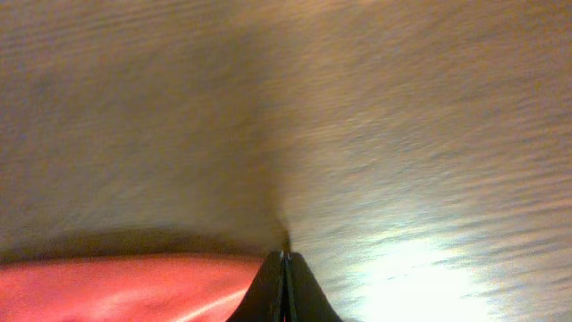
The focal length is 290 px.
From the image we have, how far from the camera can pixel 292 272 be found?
7.6 cm

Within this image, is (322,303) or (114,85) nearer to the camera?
(322,303)

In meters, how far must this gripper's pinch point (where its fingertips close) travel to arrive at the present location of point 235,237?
0.019

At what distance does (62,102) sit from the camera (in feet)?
0.310

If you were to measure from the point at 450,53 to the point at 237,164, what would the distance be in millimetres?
78

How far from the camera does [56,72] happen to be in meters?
0.093

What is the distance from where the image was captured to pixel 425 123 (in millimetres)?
96

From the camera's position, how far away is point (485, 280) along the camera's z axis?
104mm

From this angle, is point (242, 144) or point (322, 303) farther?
point (242, 144)

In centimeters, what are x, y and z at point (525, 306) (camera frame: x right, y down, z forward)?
(8.9, 5.4, 10.6)

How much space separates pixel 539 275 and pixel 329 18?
0.117 m

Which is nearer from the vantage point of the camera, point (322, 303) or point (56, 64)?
point (322, 303)

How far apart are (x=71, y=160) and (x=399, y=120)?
111 mm

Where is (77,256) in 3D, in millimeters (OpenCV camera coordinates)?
(-73, 34, 101)

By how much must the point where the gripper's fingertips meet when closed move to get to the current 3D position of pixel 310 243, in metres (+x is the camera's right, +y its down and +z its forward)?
(0.010, -0.006, 0.007)

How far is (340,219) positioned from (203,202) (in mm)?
47

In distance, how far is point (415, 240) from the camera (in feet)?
0.333

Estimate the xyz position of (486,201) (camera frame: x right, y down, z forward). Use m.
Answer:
(0.071, 0.015, 0.100)

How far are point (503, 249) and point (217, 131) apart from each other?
109mm

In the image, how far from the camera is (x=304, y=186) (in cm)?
9.9

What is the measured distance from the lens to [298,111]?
95 mm

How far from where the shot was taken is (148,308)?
103 mm

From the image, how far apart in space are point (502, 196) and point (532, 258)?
0.086 ft

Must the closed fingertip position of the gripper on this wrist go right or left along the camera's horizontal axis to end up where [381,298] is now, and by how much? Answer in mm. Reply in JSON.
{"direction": "right", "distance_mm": 36}
